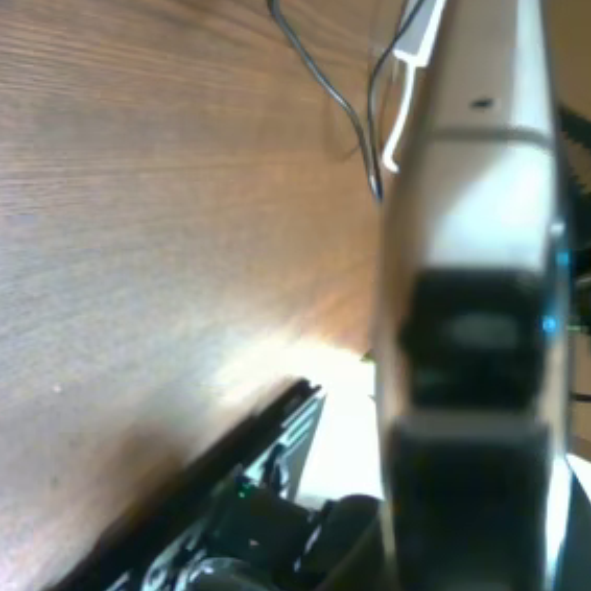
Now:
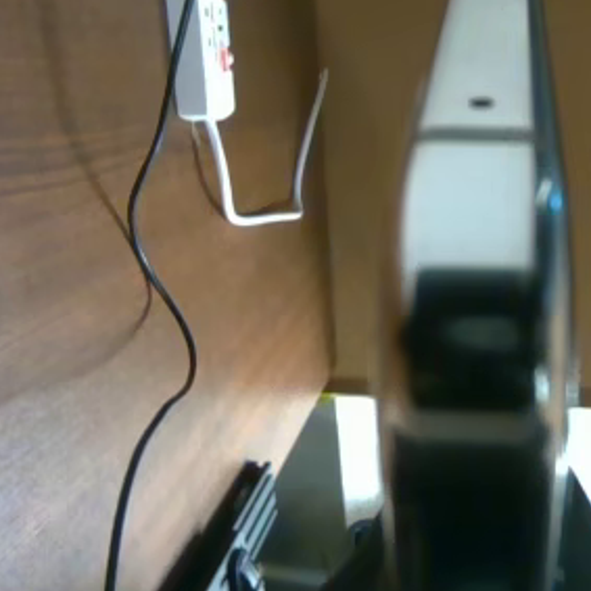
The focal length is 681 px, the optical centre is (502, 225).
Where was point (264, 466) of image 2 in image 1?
[315, 388]
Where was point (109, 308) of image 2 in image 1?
[293, 179]
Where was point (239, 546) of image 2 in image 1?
[281, 442]
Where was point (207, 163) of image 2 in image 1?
[392, 101]
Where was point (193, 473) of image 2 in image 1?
[274, 359]
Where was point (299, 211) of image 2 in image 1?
hidden
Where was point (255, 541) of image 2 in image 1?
[293, 443]
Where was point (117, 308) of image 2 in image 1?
[297, 183]
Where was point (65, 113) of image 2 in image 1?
[339, 4]
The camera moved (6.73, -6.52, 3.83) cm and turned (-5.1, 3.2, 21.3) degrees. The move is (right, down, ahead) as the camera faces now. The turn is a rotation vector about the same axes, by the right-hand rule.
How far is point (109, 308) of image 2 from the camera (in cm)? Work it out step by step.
In image 1: (293, 179)
Lens distortion: small
With the camera's turn undone = (293, 179) rotated by (5.1, -3.2, -21.3) degrees = (237, 206)
Parallax in x = 237 - 109 = 128 px
Pixels from centre = 237 - 502 = -265 px
Depth = (focal length * move right - pixels from centre * move ahead) / parallax = (681 * 6.73 - (-265) * 3.83) / 128 = (4583.13 - (-1014.95)) / 128 = 5598.08 / 128 = 43.7 cm
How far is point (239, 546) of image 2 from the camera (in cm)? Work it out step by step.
In image 1: (281, 442)
Lens distortion: small
With the camera's turn undone = (281, 442) rotated by (5.1, -3.2, -21.3) degrees = (329, 452)
Parallax in y = 452 - 546 = -94 px
Pixels from centre = 452 - 225 = 227 px
Depth = (focal length * move down - pixels from centre * move ahead) / parallax = (681 * (-6.52) - 227 * 3.83) / (-94) = (-4440.12 - 869.41) / (-94) = -5309.53 / (-94) = 56.5 cm
